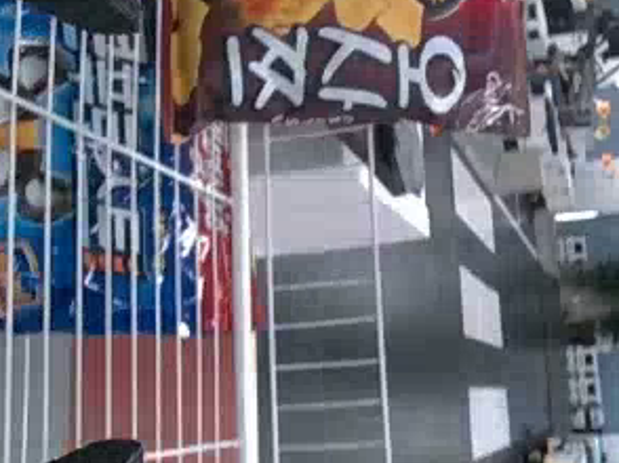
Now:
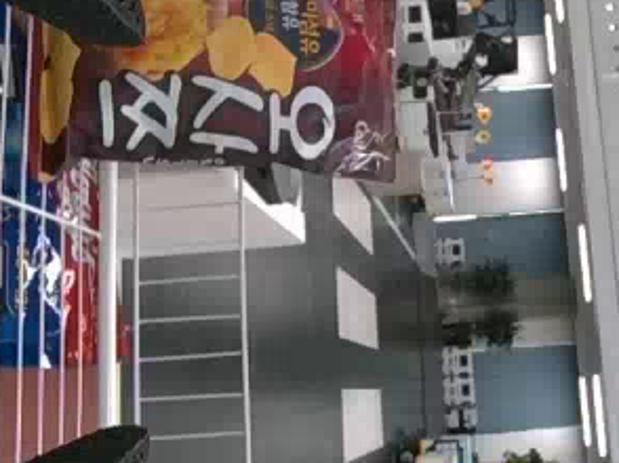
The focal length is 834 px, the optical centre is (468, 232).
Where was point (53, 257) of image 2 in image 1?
[188, 224]
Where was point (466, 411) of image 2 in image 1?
[592, 411]
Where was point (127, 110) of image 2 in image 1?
[255, 67]
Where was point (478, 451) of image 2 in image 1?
[606, 451]
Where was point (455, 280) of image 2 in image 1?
[578, 279]
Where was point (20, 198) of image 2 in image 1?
[153, 159]
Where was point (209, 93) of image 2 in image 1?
[336, 46]
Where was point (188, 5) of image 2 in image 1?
out of view
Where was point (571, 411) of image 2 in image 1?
out of view
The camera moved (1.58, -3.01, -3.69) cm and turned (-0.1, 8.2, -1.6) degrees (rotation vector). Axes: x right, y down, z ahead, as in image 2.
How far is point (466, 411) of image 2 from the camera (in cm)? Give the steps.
Same point in image 1: (592, 411)
Lens distortion: small
With the camera's turn undone = (592, 411) rotated by (0.1, -8.2, 1.6) degrees = (467, 409)
Disparity in y = 409 - 411 = -2 px, too small to triangulate
Depth ~ 776.3 cm
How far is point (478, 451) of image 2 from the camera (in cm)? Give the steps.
Same point in image 1: (606, 451)
Lens distortion: small
With the camera's turn undone = (606, 451) rotated by (0.1, -8.2, 1.6) degrees = (479, 449)
Disparity in y = 449 - 451 = -2 px, too small to triangulate
Depth ~ 769.6 cm
